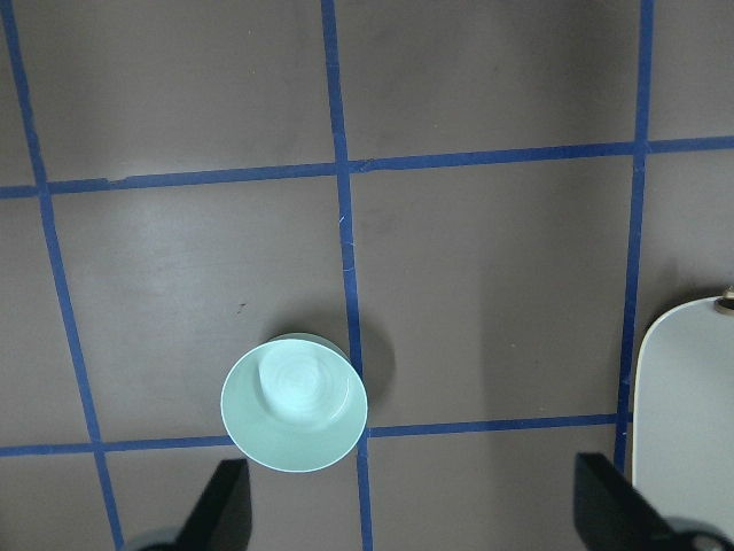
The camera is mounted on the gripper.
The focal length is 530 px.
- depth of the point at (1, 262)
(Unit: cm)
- Depth: 44.6 cm.
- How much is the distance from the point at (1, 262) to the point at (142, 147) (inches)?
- They're about 6.3 in apart.
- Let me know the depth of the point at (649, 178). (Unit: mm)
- Close to 423 mm.
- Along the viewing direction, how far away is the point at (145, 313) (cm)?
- I'd estimate 45.6 cm.
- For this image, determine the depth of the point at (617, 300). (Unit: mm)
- The camera is 449 mm from the point at (617, 300).
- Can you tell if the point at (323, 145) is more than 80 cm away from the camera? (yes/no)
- No.
